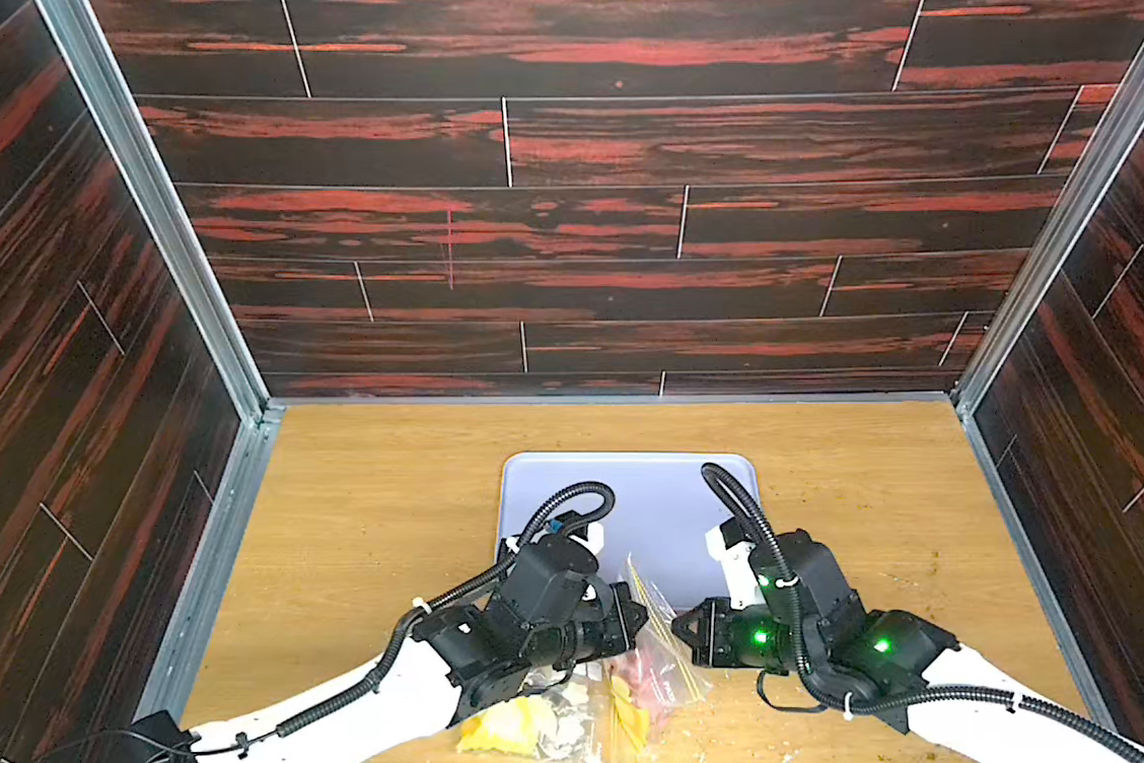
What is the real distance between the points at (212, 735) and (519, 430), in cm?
77.8
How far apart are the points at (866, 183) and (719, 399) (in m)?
0.404
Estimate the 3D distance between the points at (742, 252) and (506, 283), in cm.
33.1
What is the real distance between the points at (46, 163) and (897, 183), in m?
0.984
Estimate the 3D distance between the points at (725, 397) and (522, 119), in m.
0.551
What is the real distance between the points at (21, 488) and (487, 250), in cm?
59.4
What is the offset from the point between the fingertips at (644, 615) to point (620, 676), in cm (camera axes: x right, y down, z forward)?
-2.3, 7.6, 4.1
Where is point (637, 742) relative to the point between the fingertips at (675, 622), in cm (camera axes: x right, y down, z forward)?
-3.7, 15.0, 5.7
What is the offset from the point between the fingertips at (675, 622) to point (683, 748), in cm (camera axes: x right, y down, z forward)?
1.7, 16.1, 6.7
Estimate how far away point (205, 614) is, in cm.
100.1
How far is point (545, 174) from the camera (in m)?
0.926
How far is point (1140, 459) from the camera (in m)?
0.873
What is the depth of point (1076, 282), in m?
1.009
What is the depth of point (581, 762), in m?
0.831
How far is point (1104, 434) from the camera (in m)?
0.925
